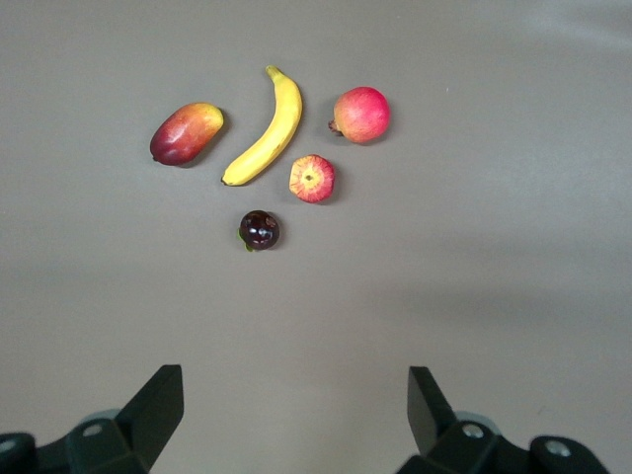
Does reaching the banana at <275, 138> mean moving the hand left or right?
left
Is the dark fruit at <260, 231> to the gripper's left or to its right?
left
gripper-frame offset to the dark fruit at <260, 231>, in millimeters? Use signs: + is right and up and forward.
-77, 41, 404
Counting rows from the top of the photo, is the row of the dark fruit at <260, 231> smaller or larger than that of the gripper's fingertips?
smaller
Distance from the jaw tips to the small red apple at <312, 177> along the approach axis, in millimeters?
384
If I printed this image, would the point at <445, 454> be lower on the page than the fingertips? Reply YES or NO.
YES
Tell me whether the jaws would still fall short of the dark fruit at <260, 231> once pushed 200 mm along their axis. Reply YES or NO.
YES
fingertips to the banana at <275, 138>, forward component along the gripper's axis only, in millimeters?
410
